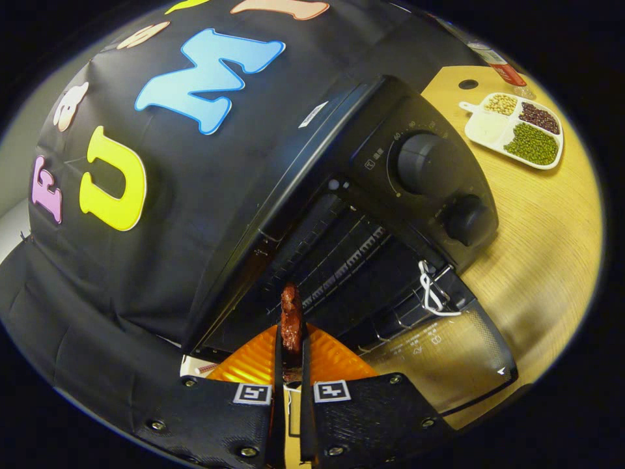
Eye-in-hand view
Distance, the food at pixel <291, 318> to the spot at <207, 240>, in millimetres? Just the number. 490
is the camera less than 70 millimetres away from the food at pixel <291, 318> No
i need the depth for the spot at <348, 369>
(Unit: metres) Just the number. 0.075
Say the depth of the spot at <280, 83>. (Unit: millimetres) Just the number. 341
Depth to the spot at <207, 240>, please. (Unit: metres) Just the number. 0.519
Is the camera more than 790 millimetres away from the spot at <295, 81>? No
